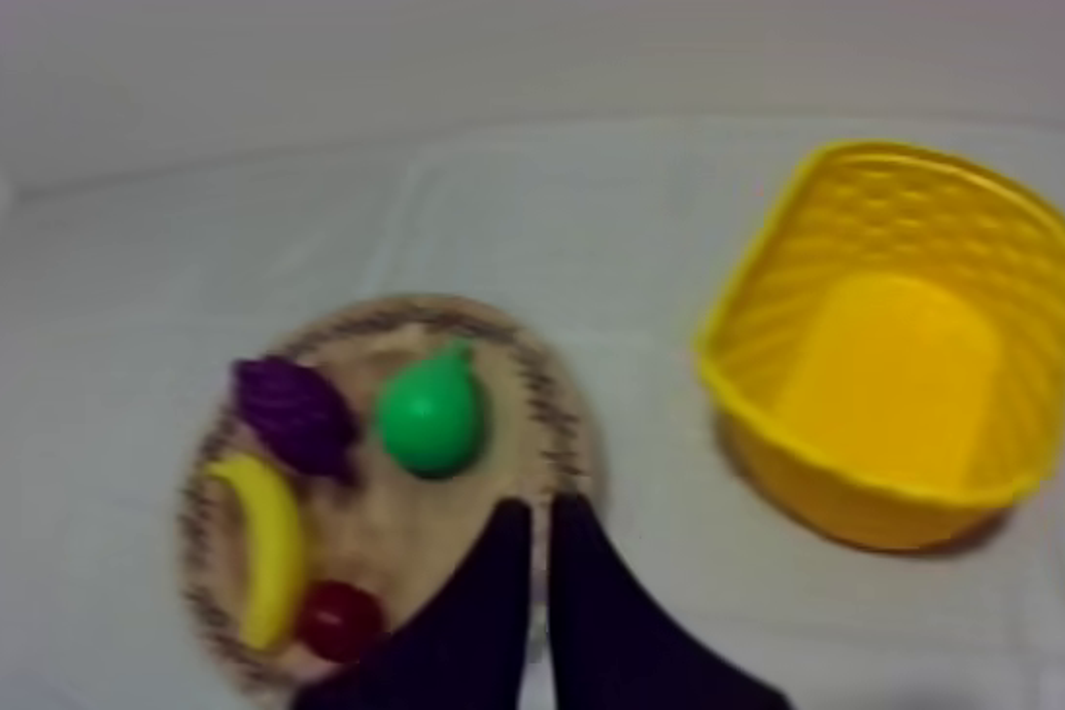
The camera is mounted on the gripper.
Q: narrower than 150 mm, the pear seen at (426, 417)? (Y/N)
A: Y
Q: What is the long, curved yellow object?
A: It looks like a toy banana.
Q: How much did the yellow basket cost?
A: The photo doesn't show a price, so I can't tell what it cost.
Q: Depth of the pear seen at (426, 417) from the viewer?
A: Close to 426 mm.
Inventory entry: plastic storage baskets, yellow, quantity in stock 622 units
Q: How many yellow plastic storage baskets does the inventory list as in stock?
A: 622 units
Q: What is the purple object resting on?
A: It is resting on the round wooden board.
